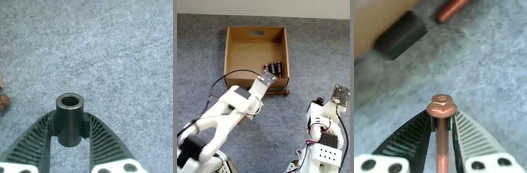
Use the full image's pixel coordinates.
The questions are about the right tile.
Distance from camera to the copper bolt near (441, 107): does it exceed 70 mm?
Yes
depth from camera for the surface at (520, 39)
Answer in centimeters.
Looking through the camera, the surface at (520, 39) is about 11.6 cm away.
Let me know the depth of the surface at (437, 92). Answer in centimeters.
The surface at (437, 92) has a depth from the camera of 13.3 cm.
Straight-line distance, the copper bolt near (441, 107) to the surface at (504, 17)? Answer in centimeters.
Going straight from the copper bolt near (441, 107) to the surface at (504, 17) covers 7.6 cm.
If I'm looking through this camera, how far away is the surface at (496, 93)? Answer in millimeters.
Relative to the camera, the surface at (496, 93) sits at a depth of 129 mm.
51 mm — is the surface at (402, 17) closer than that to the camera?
No
